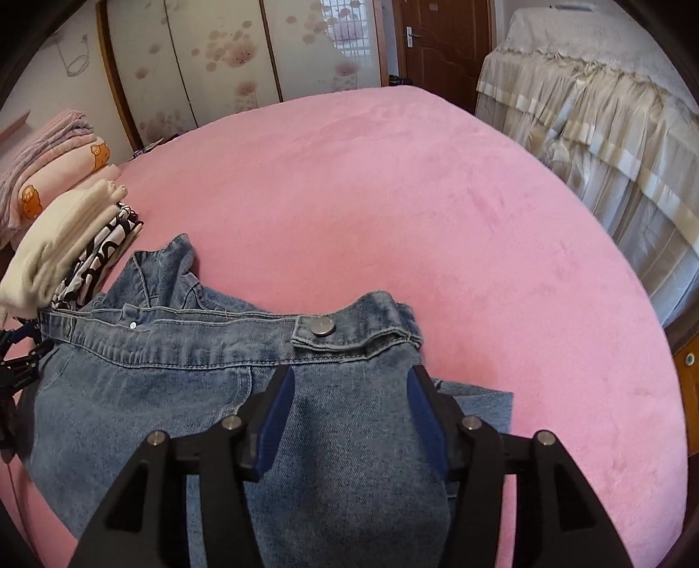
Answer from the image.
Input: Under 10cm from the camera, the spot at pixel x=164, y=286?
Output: no
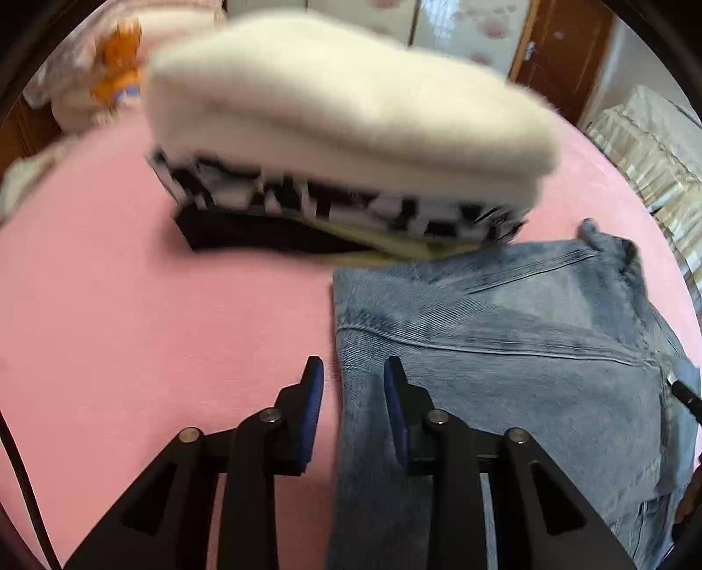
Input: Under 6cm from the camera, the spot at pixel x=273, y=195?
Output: no
